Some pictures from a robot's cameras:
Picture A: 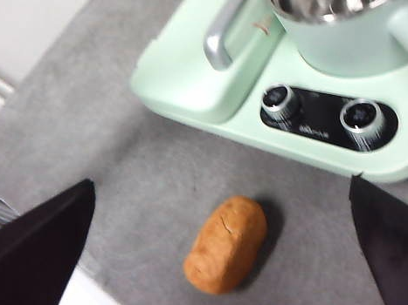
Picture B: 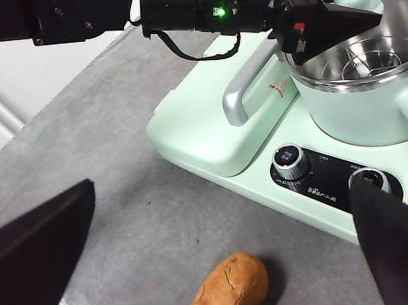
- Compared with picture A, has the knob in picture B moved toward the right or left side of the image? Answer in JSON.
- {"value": "left"}
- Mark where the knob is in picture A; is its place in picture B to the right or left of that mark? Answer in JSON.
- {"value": "left"}
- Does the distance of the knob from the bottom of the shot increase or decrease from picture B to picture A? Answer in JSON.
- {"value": "increase"}
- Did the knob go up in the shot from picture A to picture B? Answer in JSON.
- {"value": "no"}
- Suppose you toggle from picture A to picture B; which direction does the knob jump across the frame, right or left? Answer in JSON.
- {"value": "left"}
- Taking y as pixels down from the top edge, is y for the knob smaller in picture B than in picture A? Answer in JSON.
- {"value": "no"}
